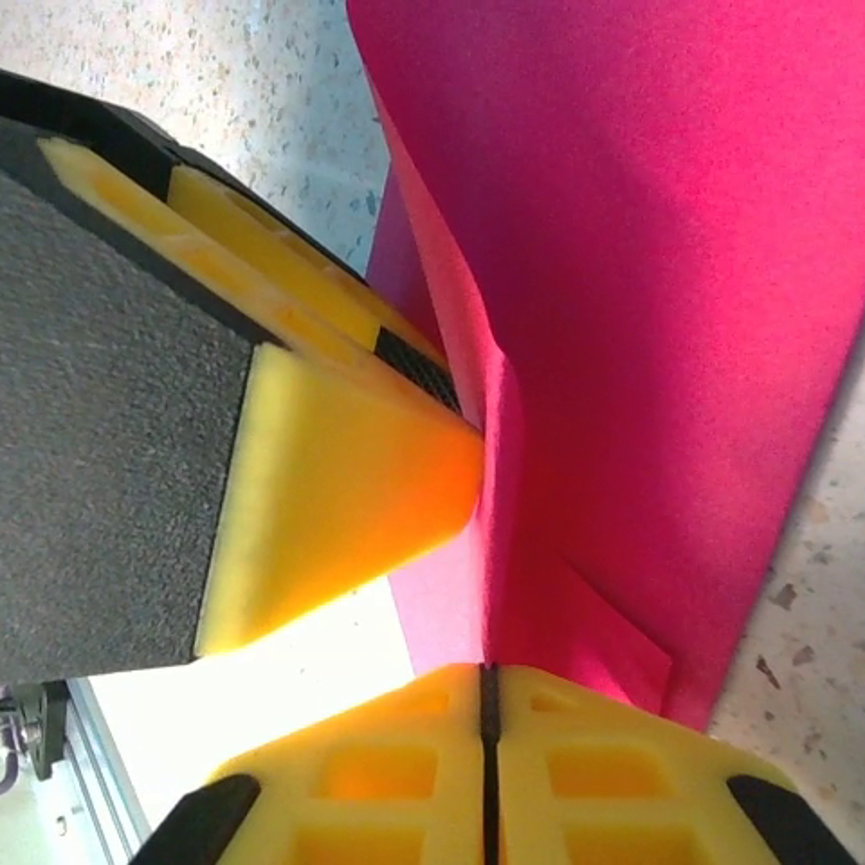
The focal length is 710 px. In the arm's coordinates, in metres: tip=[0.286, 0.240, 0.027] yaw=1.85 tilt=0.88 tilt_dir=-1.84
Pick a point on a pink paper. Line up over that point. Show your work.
Pink paper: pixel (655, 190)
Going straight down, the gripper lands at: (575, 666)
Offset right in the picture ≈ 0.015 m
Offset up in the picture ≈ 0.066 m
Picture right, in the arm's axes = (cos(yaw), sin(yaw)) = (cos(1.85), sin(1.85)) = (-0.276, 0.961)
Picture up, in the arm's axes = (-sin(yaw), cos(yaw)) = (-0.961, -0.276)
Move = offset right * picture right + offset up * picture up = 0.015 * (-0.276, 0.961) + 0.066 * (-0.961, -0.276) = (-0.068, -0.004) m
New position = tip + move = (0.286, 0.240) + (-0.068, -0.004) = (0.218, 0.236) m
Length of the move = sqrt((-0.068)^2 + (-0.004)^2) = 0.068 m
Lined up already (within 0.02 m)? 0.068 >= 0.02, so no
